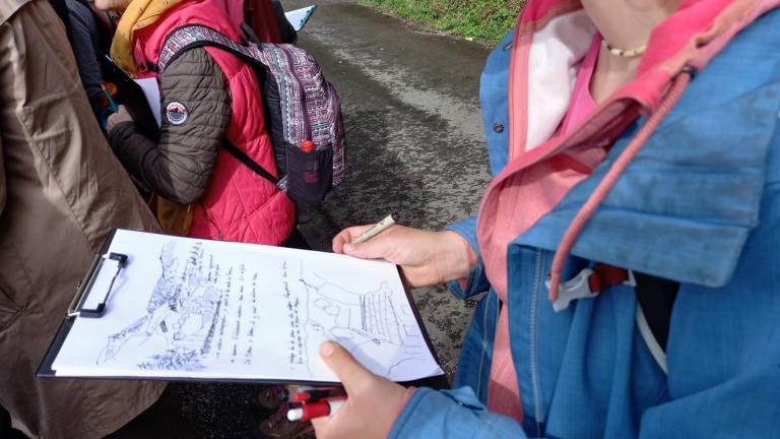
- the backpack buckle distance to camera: 21 in
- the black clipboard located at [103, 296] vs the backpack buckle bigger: the black clipboard
